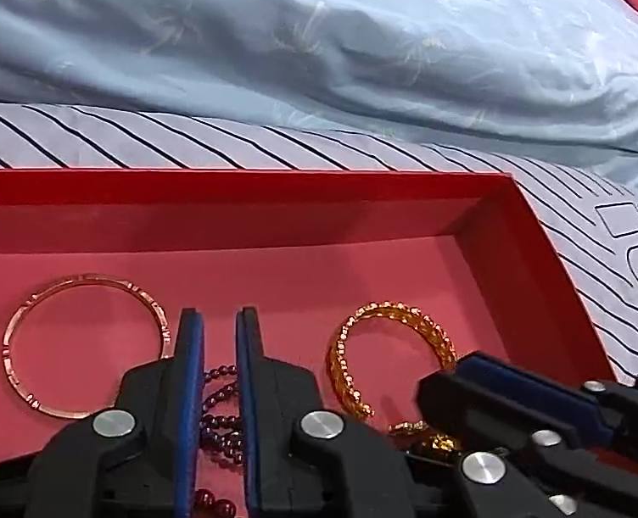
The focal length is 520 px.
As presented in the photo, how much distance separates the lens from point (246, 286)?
21.1 cm

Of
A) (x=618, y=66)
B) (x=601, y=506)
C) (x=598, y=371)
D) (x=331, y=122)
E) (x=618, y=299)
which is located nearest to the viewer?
(x=601, y=506)

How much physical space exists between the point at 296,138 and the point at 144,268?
118 millimetres

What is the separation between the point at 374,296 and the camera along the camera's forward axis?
0.232 meters

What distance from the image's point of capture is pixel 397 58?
348 mm

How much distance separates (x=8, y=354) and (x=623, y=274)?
35.7cm

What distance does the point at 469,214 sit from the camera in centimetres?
25.7

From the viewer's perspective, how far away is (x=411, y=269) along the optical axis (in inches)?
9.80

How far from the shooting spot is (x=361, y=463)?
0.249 feet

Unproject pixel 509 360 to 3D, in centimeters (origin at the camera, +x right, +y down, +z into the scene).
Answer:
(9.3, 5.1, 24.0)

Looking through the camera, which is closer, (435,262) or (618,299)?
(435,262)

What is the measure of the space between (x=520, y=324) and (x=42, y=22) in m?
0.314

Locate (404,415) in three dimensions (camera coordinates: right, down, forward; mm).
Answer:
(36, 64, 205)

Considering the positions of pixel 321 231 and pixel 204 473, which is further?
pixel 321 231

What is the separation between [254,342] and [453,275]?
17.1 cm

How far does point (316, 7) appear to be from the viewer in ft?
1.012

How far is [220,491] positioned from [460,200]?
166 mm

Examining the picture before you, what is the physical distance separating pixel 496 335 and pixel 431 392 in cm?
10.3

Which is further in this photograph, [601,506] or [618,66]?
[618,66]

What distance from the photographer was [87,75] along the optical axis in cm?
29.3

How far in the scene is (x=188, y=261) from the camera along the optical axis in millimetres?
207

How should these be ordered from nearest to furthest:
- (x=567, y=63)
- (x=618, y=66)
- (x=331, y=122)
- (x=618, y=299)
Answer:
(x=618, y=299)
(x=331, y=122)
(x=567, y=63)
(x=618, y=66)

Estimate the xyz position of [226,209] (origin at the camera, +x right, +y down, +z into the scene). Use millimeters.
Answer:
(-35, -19, 194)
